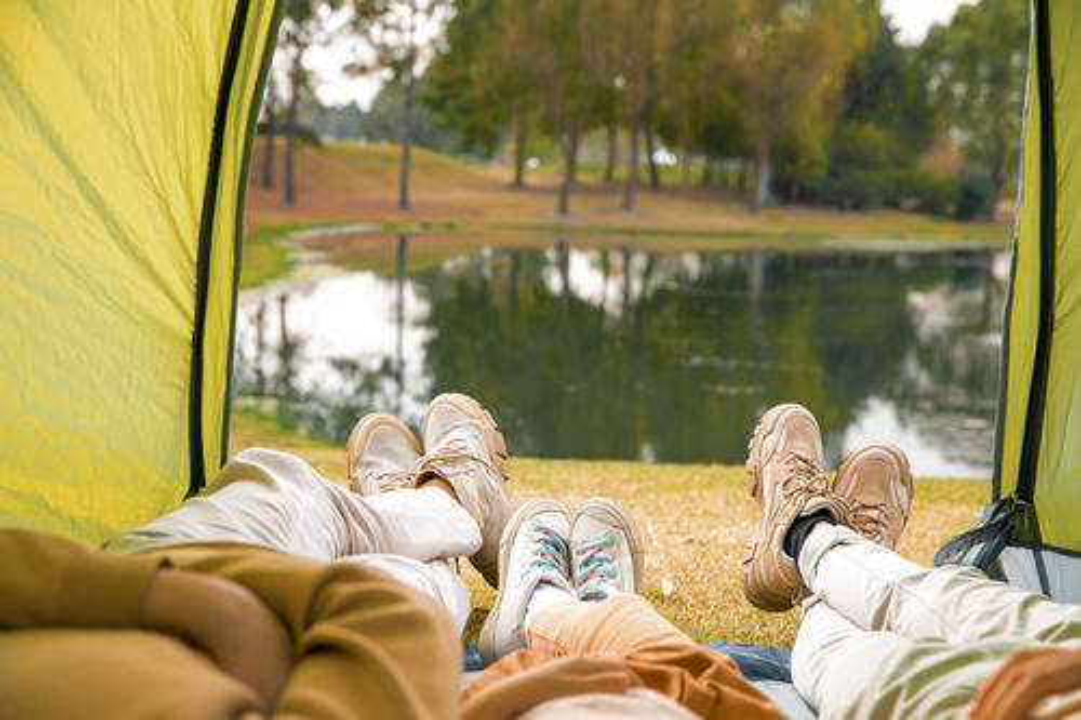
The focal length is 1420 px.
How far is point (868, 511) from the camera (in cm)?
194.6
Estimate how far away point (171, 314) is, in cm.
187.2
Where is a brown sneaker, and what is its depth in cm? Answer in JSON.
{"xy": [783, 500], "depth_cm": 190.0}
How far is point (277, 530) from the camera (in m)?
1.468
